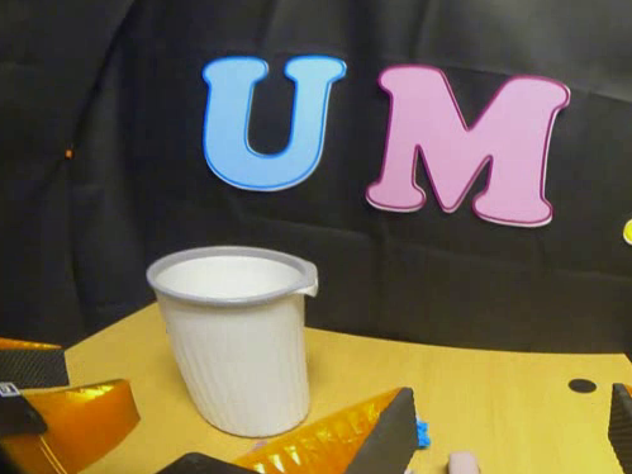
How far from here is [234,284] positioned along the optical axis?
0.645 meters

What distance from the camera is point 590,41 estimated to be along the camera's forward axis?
21.89 inches

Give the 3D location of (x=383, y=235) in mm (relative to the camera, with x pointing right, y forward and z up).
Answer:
(133, 795, 4)

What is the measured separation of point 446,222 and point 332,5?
585 mm

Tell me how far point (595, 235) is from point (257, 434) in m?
0.699

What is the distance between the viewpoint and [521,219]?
67.2 cm

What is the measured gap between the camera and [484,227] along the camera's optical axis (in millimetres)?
707

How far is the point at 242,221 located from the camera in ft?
3.021

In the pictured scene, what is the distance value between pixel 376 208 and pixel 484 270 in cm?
25.1

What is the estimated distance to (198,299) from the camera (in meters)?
0.451

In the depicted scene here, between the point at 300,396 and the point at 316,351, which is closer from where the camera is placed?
the point at 300,396

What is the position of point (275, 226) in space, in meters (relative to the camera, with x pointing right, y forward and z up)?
(-0.091, 0.891, 0.025)

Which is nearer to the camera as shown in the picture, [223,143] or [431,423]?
[431,423]

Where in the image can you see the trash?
[422, 435]

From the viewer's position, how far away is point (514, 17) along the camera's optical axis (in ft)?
2.000

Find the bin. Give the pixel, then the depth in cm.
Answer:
(234, 337), 46.9 cm

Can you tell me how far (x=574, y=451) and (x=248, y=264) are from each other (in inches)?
22.56

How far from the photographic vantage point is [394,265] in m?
0.800
